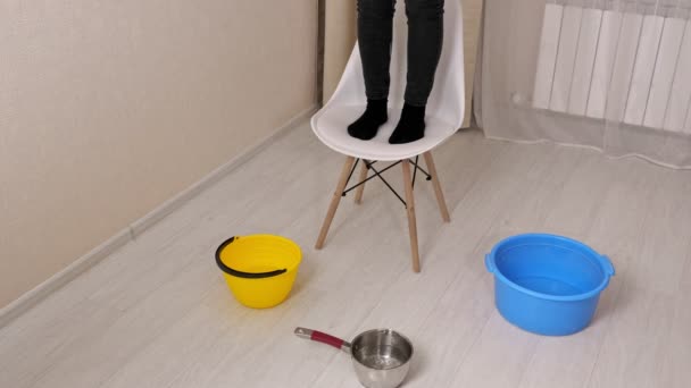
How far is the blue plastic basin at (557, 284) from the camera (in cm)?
205.7
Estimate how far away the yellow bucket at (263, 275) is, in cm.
209.2
